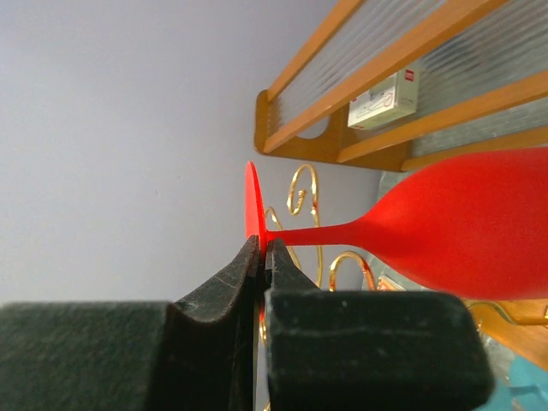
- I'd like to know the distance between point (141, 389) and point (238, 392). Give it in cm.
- 4.8 centimetres
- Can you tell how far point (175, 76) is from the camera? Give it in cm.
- 60.3 centimetres
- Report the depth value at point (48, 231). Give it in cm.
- 59.1 centimetres
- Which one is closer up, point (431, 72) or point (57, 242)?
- point (431, 72)
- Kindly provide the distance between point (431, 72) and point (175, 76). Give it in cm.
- 42.7 centimetres
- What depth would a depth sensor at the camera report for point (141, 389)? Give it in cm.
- 2.9 centimetres
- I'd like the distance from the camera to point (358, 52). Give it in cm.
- 29.6 centimetres
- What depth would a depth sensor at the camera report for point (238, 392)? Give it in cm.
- 7.0 centimetres
